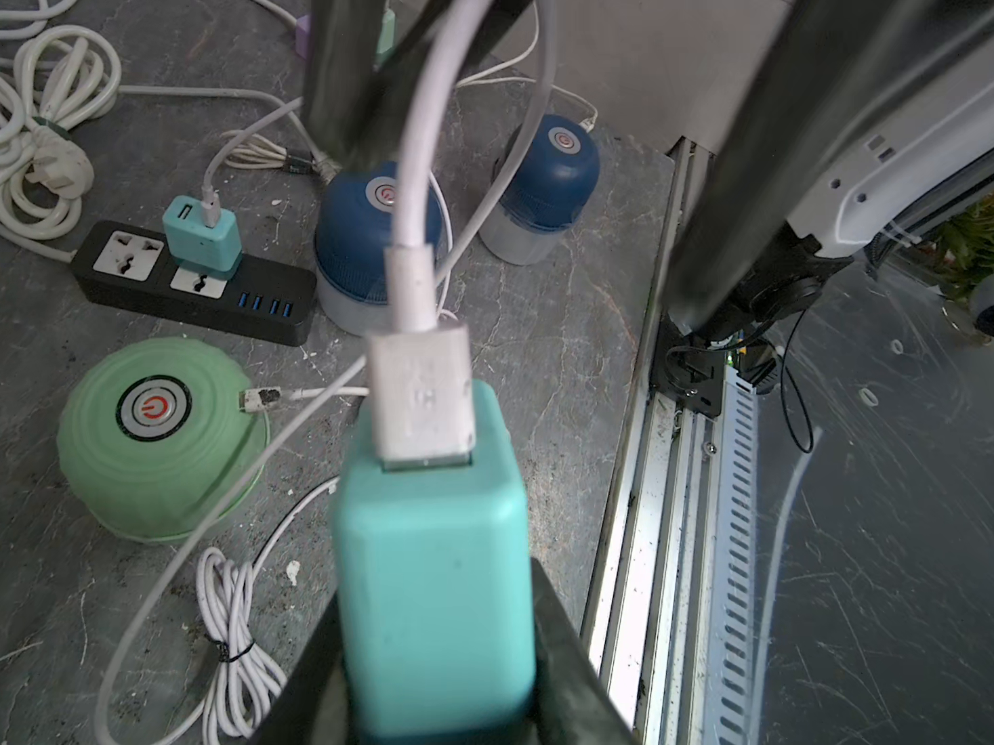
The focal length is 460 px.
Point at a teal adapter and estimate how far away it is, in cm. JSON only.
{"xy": [430, 529], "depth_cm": 6.1}
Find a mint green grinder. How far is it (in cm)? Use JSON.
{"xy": [159, 442], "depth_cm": 19.8}
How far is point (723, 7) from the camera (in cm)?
54.8
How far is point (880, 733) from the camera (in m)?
0.336
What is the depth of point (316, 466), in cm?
31.8
